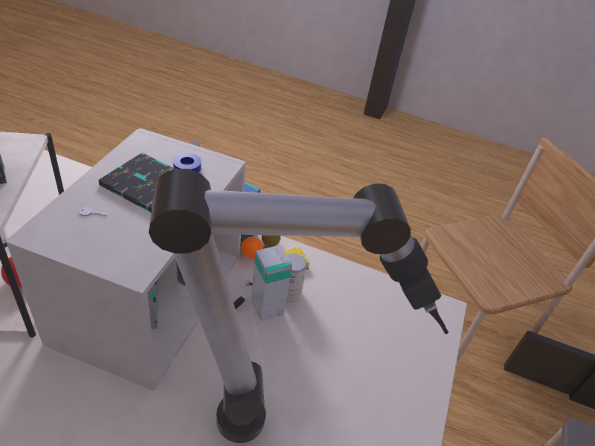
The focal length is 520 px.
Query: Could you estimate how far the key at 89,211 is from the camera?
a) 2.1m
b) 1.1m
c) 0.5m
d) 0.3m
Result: b)
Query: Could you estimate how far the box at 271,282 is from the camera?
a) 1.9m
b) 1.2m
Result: b)
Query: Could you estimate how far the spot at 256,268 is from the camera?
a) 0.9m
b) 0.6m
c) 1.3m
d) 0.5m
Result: c)
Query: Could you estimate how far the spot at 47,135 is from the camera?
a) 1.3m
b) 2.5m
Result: a)
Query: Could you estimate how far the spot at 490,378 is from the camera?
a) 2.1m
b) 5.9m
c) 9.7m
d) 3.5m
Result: a)
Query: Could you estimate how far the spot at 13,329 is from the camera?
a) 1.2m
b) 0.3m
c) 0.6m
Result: a)
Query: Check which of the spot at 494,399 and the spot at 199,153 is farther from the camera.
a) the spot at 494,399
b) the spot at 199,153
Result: a)
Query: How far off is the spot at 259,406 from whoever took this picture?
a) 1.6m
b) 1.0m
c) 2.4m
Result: b)
